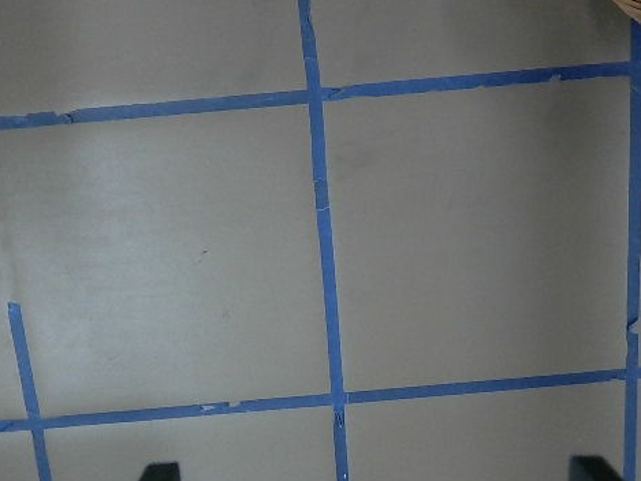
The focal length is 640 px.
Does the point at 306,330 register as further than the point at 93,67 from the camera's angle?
Yes

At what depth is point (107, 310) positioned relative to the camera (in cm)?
49.5

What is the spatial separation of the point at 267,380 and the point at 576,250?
0.262m

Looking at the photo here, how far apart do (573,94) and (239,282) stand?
0.935 ft

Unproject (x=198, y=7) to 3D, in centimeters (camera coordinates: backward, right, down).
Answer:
(-45.2, -8.6, -16.5)

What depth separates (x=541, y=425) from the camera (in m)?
0.516

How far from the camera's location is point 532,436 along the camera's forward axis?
518mm

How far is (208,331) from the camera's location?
499 millimetres

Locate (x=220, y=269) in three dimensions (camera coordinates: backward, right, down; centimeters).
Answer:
(-48.9, -7.7, 2.3)

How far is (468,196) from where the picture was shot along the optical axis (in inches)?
18.88

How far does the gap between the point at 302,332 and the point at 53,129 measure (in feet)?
0.789

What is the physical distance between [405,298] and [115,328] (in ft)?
0.747

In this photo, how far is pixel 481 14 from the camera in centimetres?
45.4

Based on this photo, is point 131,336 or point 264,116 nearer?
point 264,116

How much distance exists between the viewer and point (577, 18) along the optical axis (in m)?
0.455

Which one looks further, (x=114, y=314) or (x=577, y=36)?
(x=114, y=314)

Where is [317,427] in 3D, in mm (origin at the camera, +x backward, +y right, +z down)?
(-515, -2, 151)

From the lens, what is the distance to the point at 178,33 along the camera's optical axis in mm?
456

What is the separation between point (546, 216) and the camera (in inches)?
19.01

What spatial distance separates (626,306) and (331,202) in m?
0.246

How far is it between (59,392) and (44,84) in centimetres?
24.0
